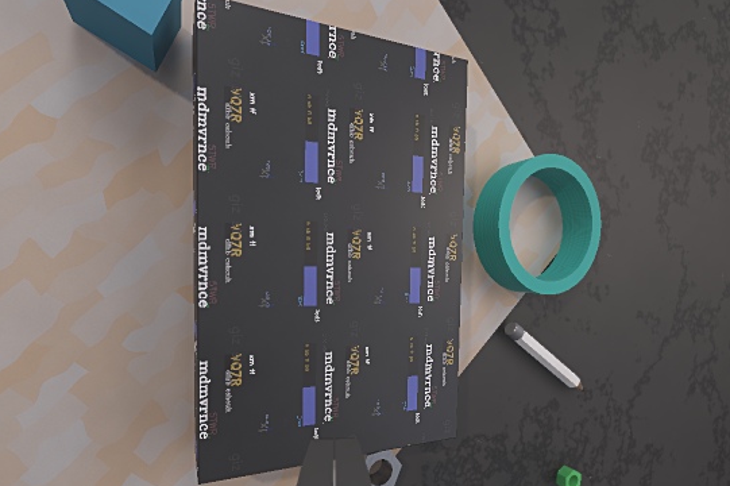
Which way should I jog the tool to line it up with the block at (124, 4), left or right?
Answer:
Left
The nut at (568, 478) is on the left or the right of the end effector?
Answer:
Right
Could you estimate how far the box at (321, 239) is from the fingertips of the gripper (centimeters)?
Answer:
10.1cm
